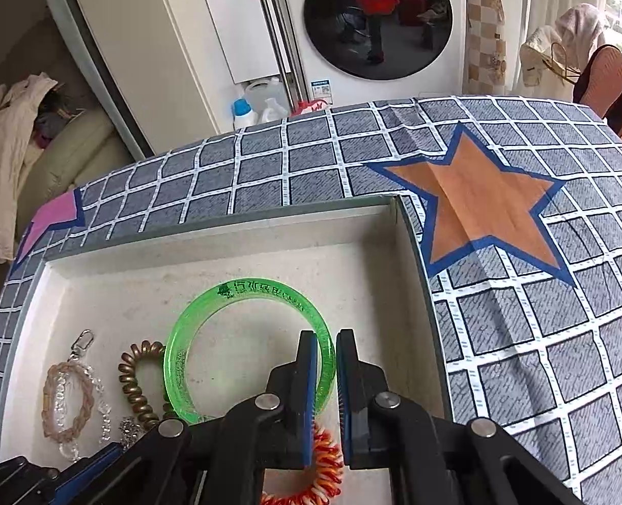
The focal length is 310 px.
Query: How far off is pixel 67,148 from whoever took this picture? In centimetres, please. Round it.
Result: ~66 cm
Query: Looking at this photo, would you say pixel 383,323 is nearer to the camera than pixel 314,120? (yes/no)
Result: yes
Query: What distance is pixel 447,330 from the camera at? In centimetres, please. Round it.
Result: ~14 cm
Query: Which is farther away in this picture, pixel 424,245 or pixel 244,438?
Result: pixel 424,245
Query: What distance is pixel 179,110 from the camera at? In centimetres, please. Round it.
Result: ~82 cm
Query: How far do you reckon pixel 424,245 is from pixel 314,120? In centimetres, please. Round it.
Result: ~17 cm
